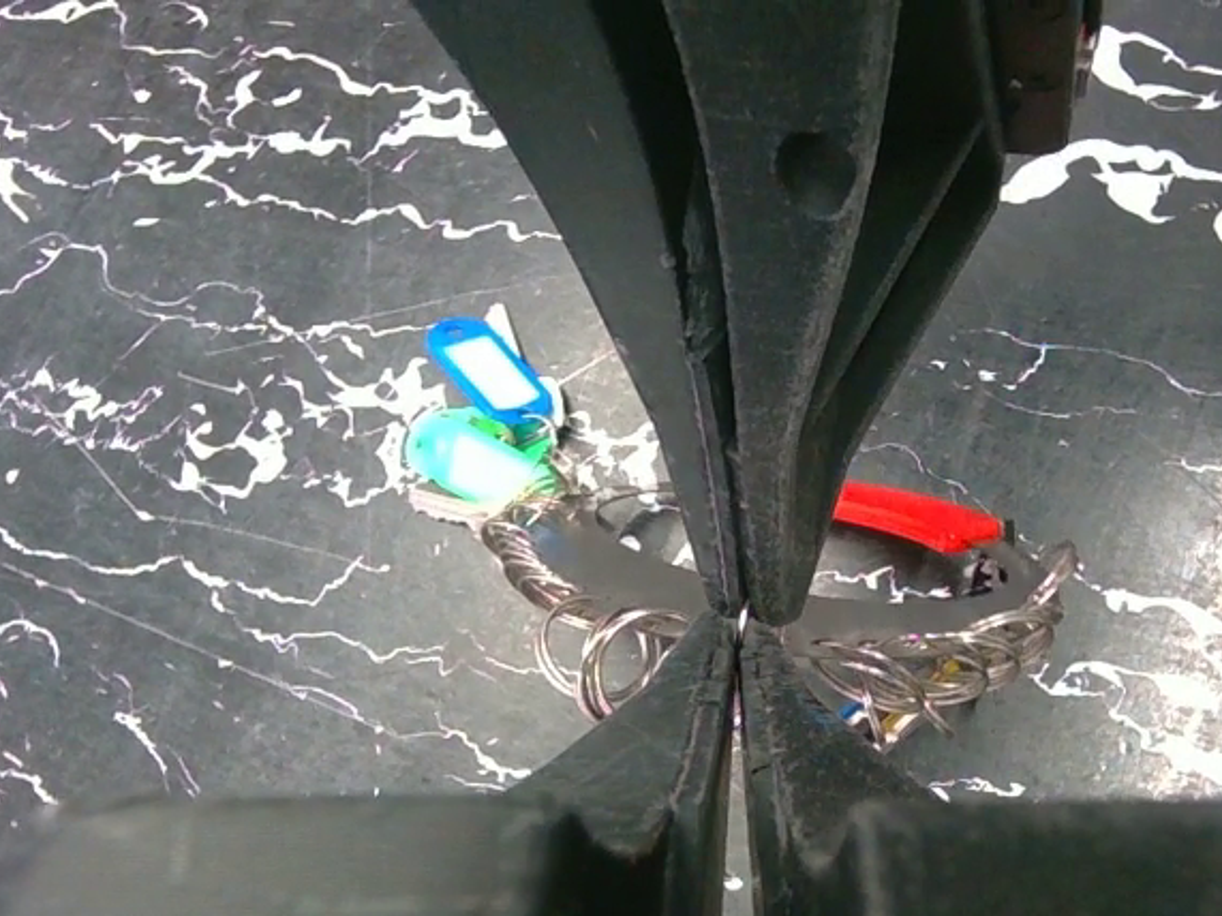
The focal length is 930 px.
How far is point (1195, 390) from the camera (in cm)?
24.3
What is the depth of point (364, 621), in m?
0.28
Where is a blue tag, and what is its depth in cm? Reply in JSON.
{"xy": [474, 354], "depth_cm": 26.9}
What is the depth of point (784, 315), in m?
0.10
